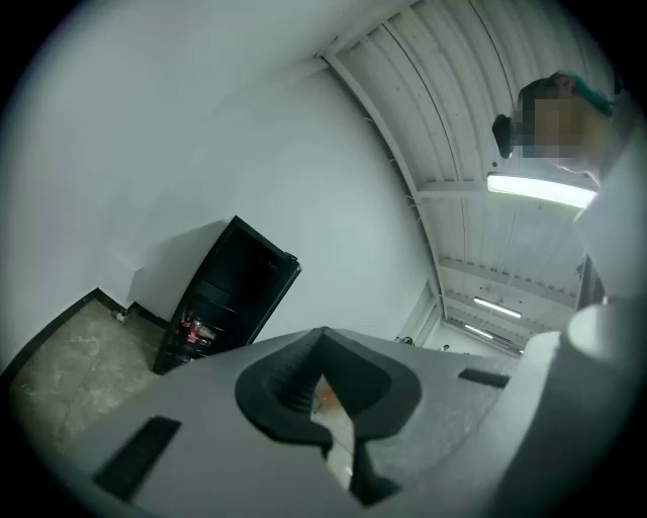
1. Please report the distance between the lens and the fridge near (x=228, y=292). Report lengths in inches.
36.6 inches from the camera.
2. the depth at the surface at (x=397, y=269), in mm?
Maybe 2170 millimetres.
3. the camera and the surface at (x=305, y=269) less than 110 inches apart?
Yep.
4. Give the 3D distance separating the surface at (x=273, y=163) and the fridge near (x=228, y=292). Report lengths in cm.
About 98.8 centimetres.
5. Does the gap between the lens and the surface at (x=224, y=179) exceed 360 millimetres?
Yep.
